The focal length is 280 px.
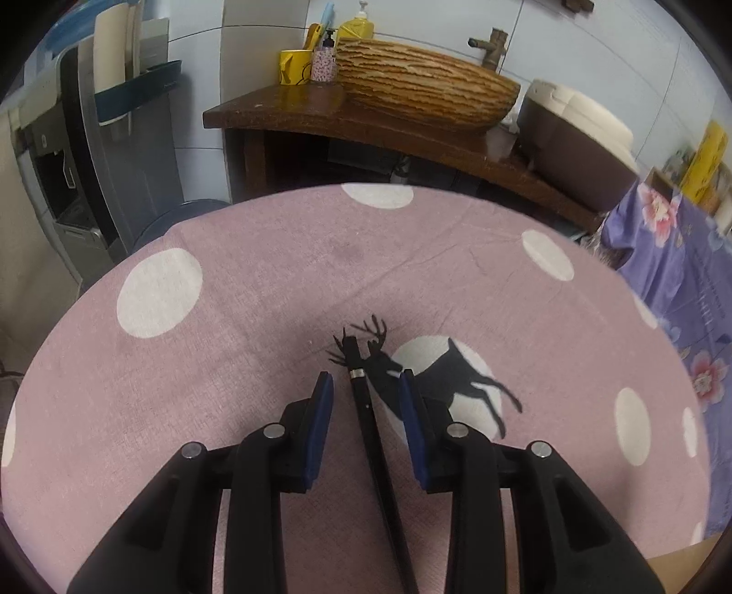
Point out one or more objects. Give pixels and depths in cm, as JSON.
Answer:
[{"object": "pink dotted tablecloth", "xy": [256, 283], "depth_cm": 15.8}, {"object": "black chopstick", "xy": [366, 411], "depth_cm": 12.3}, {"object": "woven basin", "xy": [426, 87], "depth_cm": 33.3}, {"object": "wooden counter", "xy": [320, 114], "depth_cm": 37.5}]

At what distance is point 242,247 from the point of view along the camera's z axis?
0.174 metres

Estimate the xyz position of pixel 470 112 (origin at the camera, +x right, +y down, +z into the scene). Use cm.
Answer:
(17.7, -33.0, 36.7)

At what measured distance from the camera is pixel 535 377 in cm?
15.1

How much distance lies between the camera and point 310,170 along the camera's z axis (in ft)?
2.291

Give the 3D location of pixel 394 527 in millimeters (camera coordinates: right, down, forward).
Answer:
(12, 94, 92)

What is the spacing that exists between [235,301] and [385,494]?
5.01 inches

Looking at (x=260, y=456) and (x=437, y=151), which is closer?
(x=260, y=456)

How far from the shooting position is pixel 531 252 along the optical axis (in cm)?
23.1

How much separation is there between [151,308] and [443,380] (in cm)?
17.6

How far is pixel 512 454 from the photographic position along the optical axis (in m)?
0.072

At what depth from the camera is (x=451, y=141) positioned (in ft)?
1.259

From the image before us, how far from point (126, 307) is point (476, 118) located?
1.780 feet

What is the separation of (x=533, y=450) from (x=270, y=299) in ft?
0.477

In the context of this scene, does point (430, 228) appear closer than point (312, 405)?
No

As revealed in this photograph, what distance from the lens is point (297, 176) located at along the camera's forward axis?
633 millimetres

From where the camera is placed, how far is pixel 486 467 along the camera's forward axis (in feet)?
0.204

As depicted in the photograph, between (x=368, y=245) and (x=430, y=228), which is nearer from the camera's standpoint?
(x=368, y=245)
